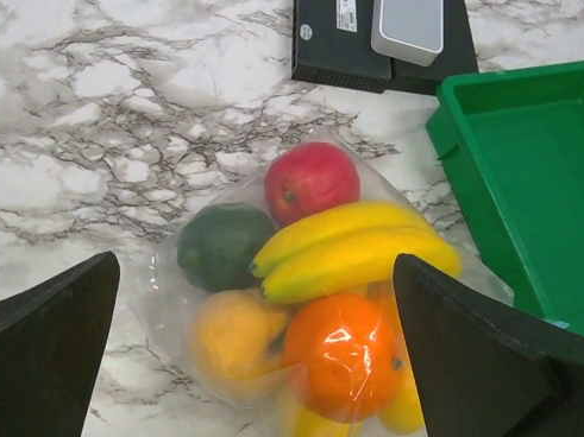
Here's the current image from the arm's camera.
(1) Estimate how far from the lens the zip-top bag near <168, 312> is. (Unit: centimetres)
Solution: ~36.8 cm.
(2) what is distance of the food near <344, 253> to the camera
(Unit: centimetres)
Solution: ~28.8 cm.
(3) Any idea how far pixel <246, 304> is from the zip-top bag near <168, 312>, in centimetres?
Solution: ~9.7 cm.
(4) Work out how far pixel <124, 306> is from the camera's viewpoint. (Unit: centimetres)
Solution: ~36.1 cm.
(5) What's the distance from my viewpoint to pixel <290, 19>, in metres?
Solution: ~0.500 m.
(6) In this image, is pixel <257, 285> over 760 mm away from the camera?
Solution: No.
